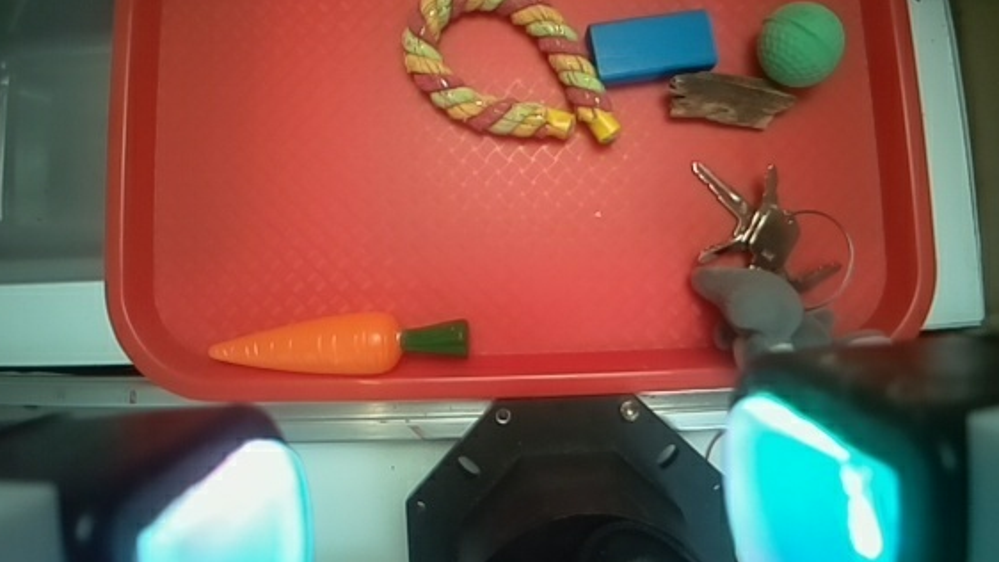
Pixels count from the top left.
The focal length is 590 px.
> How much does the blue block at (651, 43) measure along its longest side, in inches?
2.5 in
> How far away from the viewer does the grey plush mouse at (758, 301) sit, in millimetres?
253 mm
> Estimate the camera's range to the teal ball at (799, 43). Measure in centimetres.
27.5 cm
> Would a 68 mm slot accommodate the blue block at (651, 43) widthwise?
Yep
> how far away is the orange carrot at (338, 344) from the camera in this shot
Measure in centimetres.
26.5 cm
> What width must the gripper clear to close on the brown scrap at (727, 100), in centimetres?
2.4 cm
